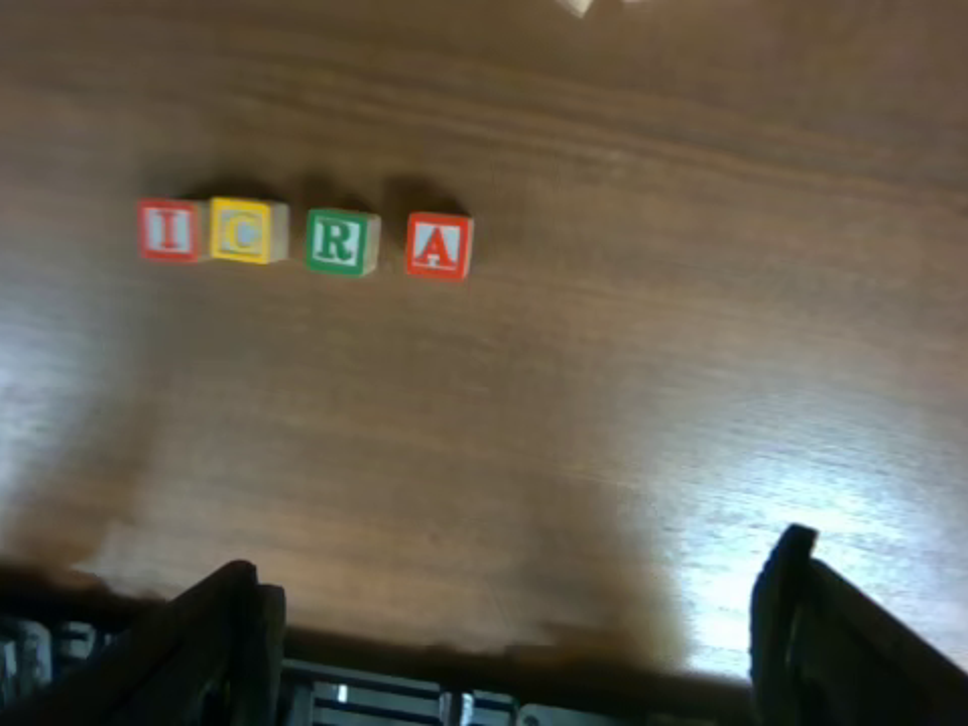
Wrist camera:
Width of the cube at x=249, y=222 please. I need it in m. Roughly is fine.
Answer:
about 0.04 m
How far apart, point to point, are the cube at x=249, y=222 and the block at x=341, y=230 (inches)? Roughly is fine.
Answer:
about 2 in
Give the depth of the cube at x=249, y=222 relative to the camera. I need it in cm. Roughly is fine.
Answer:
about 33 cm
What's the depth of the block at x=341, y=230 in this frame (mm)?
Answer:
about 327 mm
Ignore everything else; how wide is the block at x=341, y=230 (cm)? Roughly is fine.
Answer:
about 4 cm
